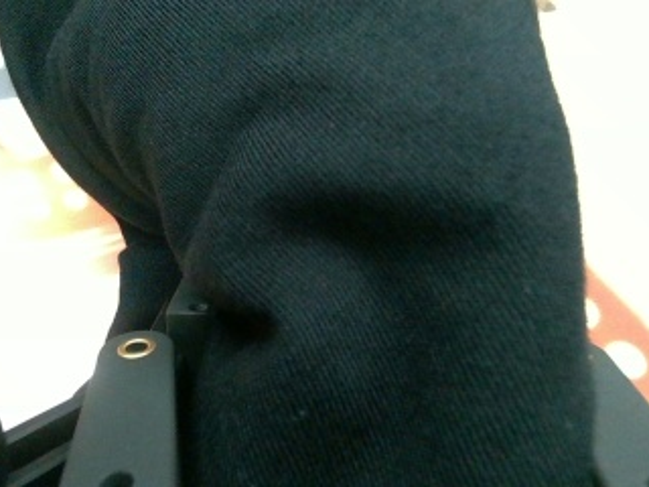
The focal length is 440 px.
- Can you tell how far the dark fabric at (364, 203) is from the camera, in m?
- About 0.058 meters.
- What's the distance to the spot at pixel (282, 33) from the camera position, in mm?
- About 62 millimeters.
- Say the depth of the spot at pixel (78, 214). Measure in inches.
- About 7.9 inches.
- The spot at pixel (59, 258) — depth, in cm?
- About 18.6 centimeters.
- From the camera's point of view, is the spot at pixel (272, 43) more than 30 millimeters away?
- Yes.
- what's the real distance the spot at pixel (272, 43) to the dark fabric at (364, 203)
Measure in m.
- About 0.027 meters.
